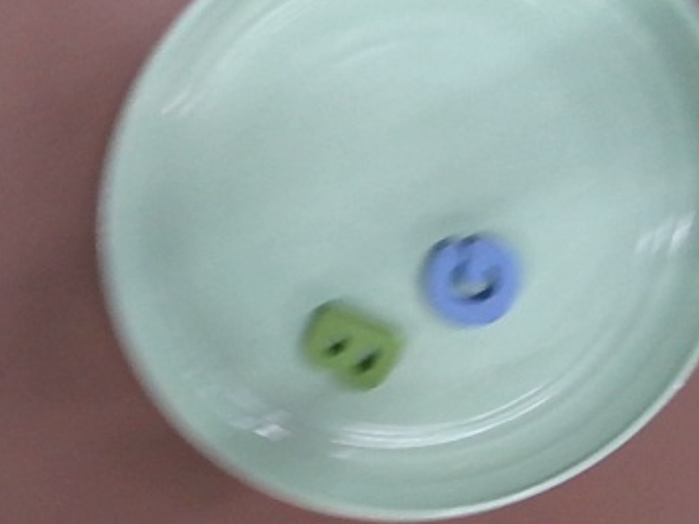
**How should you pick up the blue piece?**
Close the gripper gently on its outer edges and lift it straight up.

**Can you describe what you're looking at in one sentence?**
A round pale green dish holding a green letter B and a blue letter G sits on a reddish-brown surface.

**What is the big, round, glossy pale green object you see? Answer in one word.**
Plate

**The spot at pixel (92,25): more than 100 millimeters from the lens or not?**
yes

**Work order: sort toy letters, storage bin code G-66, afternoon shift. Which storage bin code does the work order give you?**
The storage bin code is G-66.

